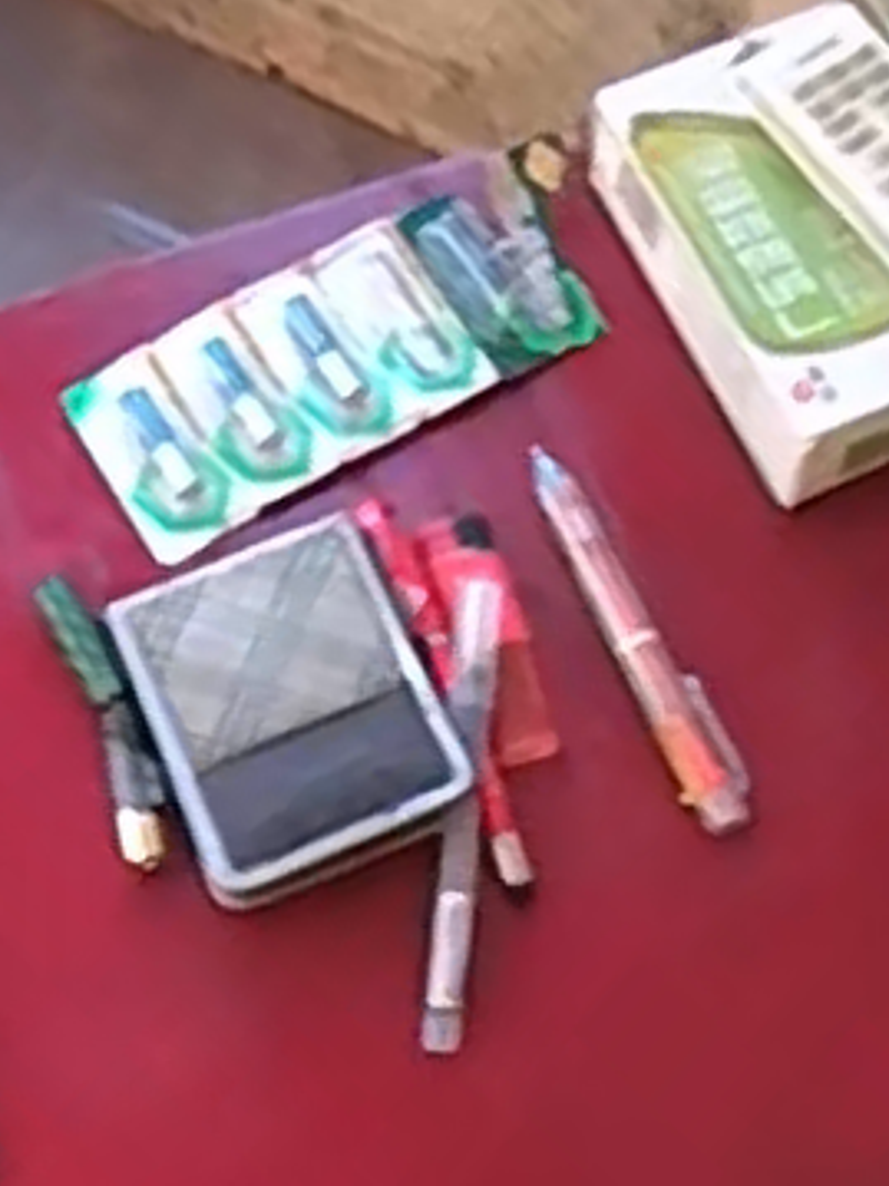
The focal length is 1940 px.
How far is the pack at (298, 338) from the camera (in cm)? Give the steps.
Edge pixels: (104, 484), (552, 241)
Real size across the view ≈ 16.9 cm
Size in pixels = √((552 − 104)² + (484 − 241)²) = 510 px
Distance = focal length × real size / size in pixels = 1940 × 16.9 / 510 = 64.3 cm
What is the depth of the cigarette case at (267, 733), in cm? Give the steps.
Edge pixels: (230, 554), (357, 866)
Real size across the view ≈ 10.2 cm
Size in pixels = √((357 − 230)² + (866 − 554)²) = 337 px
Distance = focal length × real size / size in pixels = 1940 × 10.2 / 337 = 58.7 cm
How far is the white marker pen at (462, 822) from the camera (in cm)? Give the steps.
Edge pixels: (483, 577), (438, 1056)
Real size across the view ≈ 14.4 cm
Size in pixels = √((483 − 438)² + (1056 − 577)²) = 481 px
Distance = focal length × real size / size in pixels = 1940 × 14.4 / 481 = 58.1 cm
